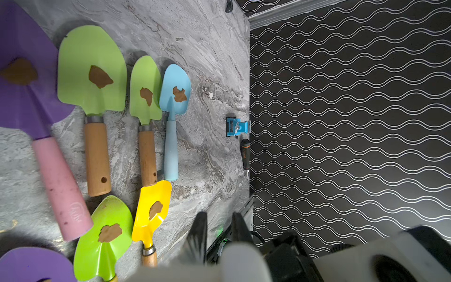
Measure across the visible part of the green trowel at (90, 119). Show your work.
True size ≈ 18.7 cm
Edge pixels: (89, 194), (93, 25)
Size in pixels = sqrt((93 - 89)^2 + (194 - 25)^2) = 169 px
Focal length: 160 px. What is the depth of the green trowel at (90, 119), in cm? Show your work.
Depth = focal length * true size / size in pixels = 160 * 18.7 / 169 = 17.7 cm
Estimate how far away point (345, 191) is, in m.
0.56
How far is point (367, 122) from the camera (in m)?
0.52
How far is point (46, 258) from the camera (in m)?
0.16
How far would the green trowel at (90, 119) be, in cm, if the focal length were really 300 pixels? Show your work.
Depth = focal length * true size / size in pixels = 300 * 18.7 / 169 = 33.2 cm
